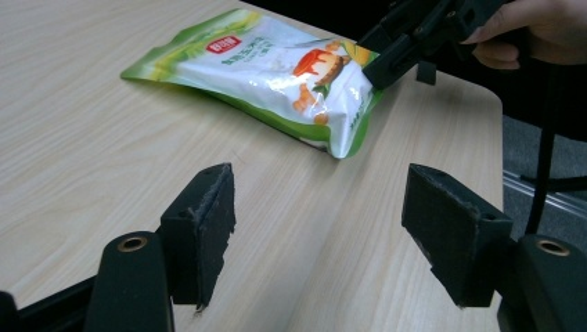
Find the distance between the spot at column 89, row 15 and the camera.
32 centimeters
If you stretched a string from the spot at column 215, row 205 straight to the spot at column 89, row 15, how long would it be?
35 centimeters
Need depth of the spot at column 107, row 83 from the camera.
25 centimeters
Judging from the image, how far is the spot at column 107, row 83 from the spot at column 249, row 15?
16 centimeters
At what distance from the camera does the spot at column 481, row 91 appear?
32 centimeters
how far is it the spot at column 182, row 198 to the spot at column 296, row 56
19 centimeters
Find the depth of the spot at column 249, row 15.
31 centimeters
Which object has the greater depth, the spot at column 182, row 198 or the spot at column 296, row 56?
The spot at column 296, row 56
